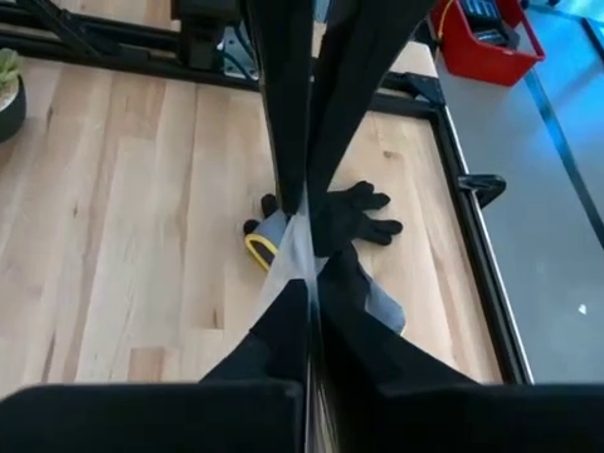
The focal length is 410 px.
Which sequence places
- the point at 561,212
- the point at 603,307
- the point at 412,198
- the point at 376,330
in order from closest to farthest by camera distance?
the point at 376,330 < the point at 412,198 < the point at 603,307 < the point at 561,212

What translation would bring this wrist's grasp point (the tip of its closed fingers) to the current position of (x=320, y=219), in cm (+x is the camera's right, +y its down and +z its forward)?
(1.6, -2.7, 33.5)

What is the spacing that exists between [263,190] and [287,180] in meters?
0.396

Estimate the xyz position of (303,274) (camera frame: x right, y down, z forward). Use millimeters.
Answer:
(0, 13, 107)

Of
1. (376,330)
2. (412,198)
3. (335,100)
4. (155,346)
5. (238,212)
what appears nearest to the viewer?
(376,330)

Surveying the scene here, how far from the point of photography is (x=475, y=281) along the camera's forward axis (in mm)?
532

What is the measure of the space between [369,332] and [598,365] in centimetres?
188.7

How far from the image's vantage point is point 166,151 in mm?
485

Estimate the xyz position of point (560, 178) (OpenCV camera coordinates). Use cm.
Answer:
(124.1, -23.4, 204.8)

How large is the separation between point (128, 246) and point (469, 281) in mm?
412

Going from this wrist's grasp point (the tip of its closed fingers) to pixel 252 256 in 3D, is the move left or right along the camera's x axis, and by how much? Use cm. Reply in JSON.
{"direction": "left", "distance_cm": 5.9}

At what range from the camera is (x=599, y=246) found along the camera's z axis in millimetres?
1889

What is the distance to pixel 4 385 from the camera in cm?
32.4

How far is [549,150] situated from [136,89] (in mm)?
2182

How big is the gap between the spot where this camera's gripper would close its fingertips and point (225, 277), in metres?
0.335

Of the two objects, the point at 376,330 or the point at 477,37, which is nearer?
the point at 376,330

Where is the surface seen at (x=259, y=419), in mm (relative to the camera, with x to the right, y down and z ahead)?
(-4, 17, 35)

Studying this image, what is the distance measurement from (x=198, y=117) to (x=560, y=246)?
180.0 cm

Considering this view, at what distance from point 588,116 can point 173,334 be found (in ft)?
9.023

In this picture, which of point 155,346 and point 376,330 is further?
point 155,346

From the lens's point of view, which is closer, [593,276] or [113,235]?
[113,235]

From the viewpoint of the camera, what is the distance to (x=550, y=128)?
2.230 metres

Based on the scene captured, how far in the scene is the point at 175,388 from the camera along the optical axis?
0.114ft

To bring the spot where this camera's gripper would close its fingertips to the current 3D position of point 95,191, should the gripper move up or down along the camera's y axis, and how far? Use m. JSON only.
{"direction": "up", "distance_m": 0.057}

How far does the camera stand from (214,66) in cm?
55.0

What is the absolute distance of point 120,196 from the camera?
43.9cm

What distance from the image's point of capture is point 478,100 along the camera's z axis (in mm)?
2170
